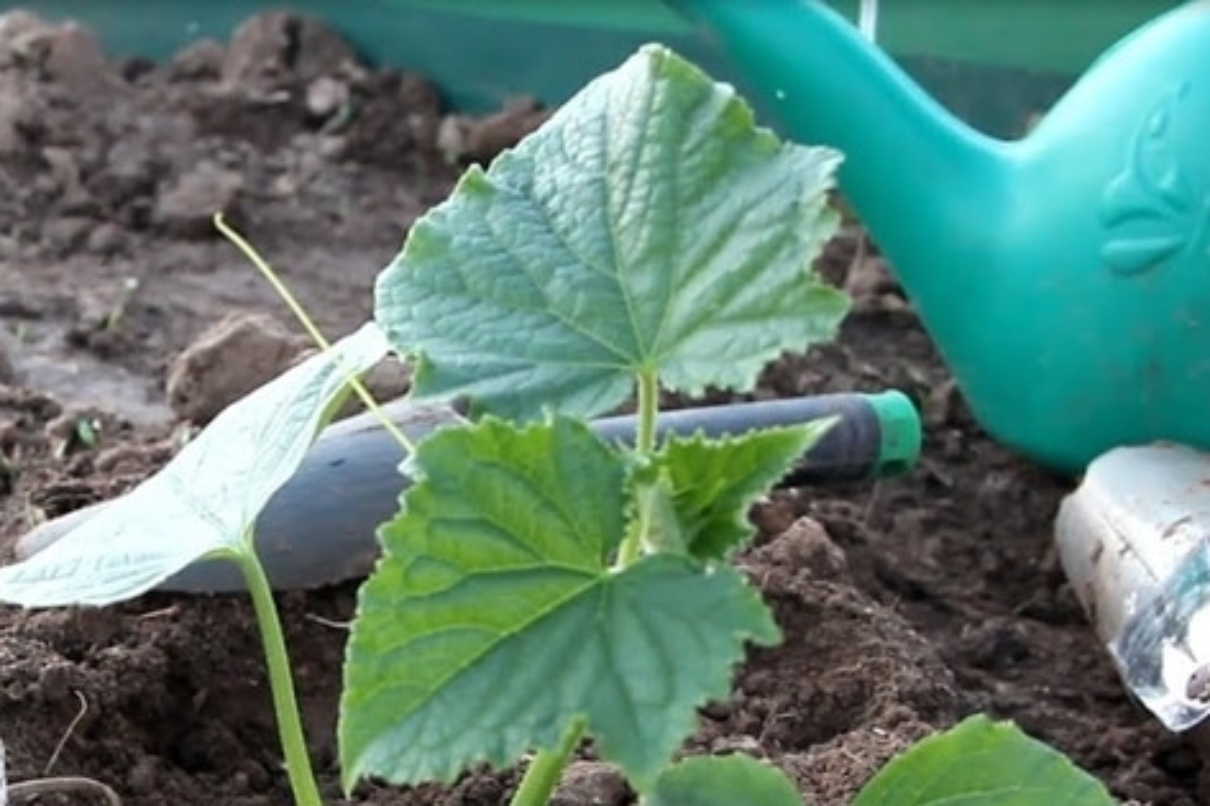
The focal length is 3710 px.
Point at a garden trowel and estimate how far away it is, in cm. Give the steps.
Location: (377, 477)
Edges: (24, 553), (914, 408)
Apparent size = √((914 − 24)² + (553 − 408)²) = 902 px
Actual size ≈ 24.7 cm
Depth = focal length × actual size ÷ apparent size = 3710 × 24.7 ÷ 902 = 101.6 cm
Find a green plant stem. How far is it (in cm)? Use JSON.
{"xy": [303, 766], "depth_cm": 88.6}
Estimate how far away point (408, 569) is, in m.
0.783
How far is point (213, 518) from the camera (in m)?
0.884
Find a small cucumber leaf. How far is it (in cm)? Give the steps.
Location: (617, 254)
Edges: (387, 331), (837, 162)
Apparent size = √((837 − 387)² + (331 − 162)²) = 481 px
Actual size ≈ 10.7 cm
Depth = focal length × actual size ÷ apparent size = 3710 × 10.7 ÷ 481 = 82.5 cm
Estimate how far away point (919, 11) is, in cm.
135.1
